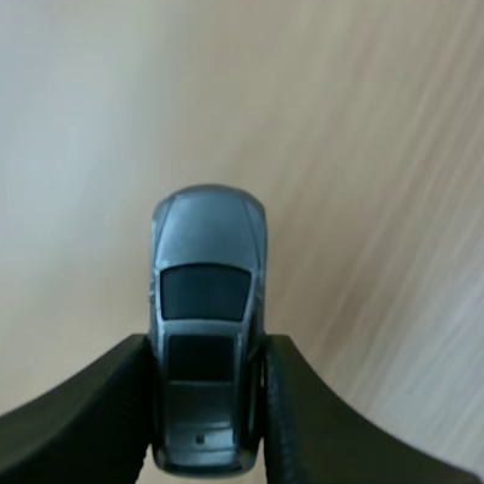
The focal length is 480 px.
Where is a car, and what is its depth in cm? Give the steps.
Pixel: (208, 231)
Edge pixels: (201, 476), (211, 185)
Size in the image = sqrt((211 - 201)**2 + (476 - 185)**2) = 291 px
Actual size ~ 6.5 cm
Distance = focal length * actual size / size in the image = 480 * 6.5 / 291 = 10.7 cm
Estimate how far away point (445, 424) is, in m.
0.16
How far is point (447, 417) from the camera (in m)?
0.16
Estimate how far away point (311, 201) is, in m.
0.17
